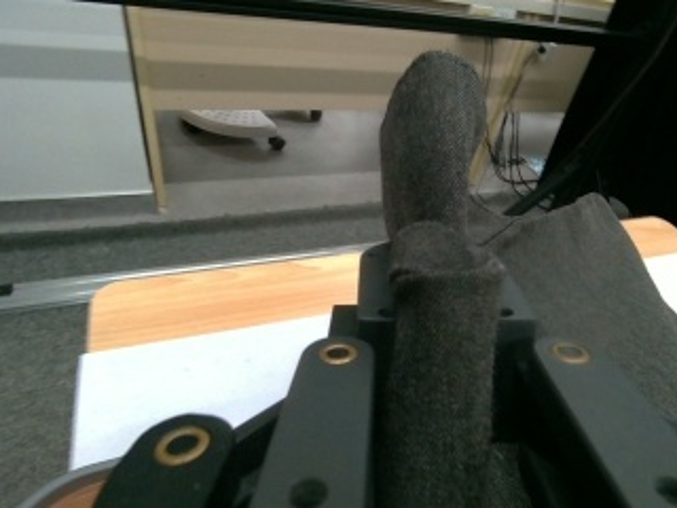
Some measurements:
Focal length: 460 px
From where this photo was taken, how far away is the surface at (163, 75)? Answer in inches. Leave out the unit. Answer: 48.8
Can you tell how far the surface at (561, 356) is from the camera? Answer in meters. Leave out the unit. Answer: 0.070
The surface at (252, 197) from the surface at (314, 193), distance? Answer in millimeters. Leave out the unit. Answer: 213
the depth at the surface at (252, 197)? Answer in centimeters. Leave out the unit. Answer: 157.5
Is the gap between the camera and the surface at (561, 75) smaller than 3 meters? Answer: Yes.
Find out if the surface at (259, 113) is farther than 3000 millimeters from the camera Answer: No.
